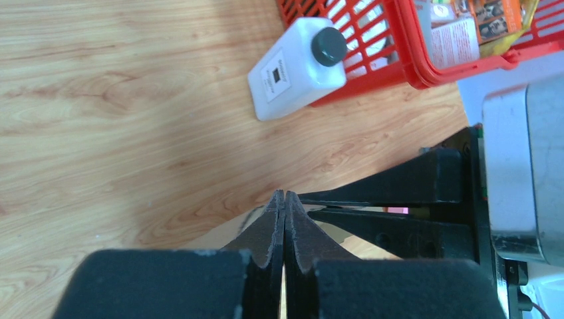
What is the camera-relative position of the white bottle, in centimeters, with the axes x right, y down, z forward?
[1.0, -9.2, 30.2]
